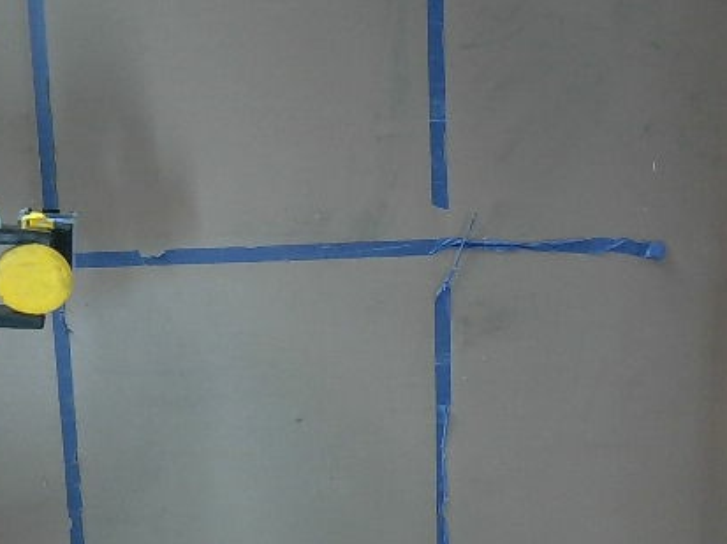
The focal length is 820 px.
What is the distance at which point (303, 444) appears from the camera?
52.2cm

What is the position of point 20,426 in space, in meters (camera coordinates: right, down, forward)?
(-0.225, 0.101, 0.520)

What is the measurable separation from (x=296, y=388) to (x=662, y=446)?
234mm

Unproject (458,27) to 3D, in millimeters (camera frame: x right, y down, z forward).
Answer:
(56, -145, 494)

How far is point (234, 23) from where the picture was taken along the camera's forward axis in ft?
1.615

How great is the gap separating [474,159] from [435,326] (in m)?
0.105

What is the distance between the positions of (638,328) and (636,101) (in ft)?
0.451

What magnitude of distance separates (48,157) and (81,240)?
55 millimetres

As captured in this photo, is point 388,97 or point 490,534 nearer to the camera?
point 388,97

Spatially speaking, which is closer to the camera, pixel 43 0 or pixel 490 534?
pixel 43 0

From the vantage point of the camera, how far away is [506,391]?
0.519 meters

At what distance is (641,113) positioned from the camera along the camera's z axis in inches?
19.69

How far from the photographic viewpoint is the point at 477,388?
0.519 m

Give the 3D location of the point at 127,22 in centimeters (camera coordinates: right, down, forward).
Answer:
(-14.3, -15.1, 49.2)

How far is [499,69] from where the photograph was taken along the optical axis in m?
0.496

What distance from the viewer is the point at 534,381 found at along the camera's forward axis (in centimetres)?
51.8

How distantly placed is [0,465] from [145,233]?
0.605 ft

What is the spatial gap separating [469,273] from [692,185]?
14.3 cm

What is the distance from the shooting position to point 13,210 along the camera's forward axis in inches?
19.85

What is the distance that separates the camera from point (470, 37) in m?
0.494
